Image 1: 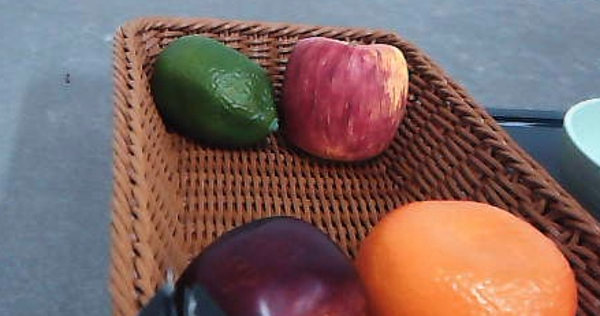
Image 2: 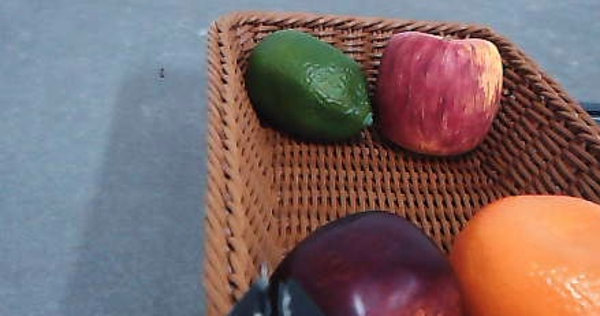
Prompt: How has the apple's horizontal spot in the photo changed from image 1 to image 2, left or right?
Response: Right

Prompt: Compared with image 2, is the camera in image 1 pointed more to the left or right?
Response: Right

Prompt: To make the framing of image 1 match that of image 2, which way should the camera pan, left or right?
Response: Left

